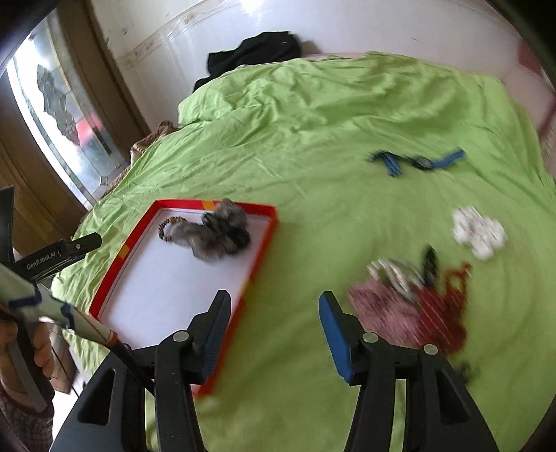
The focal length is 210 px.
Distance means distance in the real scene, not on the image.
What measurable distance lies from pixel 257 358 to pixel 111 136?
125.8 centimetres

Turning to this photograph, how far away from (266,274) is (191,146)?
44.2 cm

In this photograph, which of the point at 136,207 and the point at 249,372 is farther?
the point at 136,207

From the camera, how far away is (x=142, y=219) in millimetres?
364

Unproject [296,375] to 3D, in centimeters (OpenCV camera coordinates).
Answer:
(2.2, 13.8, 18.6)

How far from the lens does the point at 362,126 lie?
400 mm

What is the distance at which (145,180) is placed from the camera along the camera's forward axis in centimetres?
53.0

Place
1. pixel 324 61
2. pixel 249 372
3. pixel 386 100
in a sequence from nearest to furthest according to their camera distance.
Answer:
pixel 249 372, pixel 386 100, pixel 324 61

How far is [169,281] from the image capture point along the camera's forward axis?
0.944ft

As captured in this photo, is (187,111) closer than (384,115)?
No

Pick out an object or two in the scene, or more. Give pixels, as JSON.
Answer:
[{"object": "white wall", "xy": [348, 24]}]

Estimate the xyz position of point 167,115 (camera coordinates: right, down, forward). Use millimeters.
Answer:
(-607, -706, 947)

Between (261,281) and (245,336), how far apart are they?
0.073m

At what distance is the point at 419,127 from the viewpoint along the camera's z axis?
347 millimetres

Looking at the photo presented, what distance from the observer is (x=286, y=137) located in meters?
0.477

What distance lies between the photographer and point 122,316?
26.5 cm

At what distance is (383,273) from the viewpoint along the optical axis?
227 millimetres

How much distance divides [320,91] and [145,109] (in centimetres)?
109.7
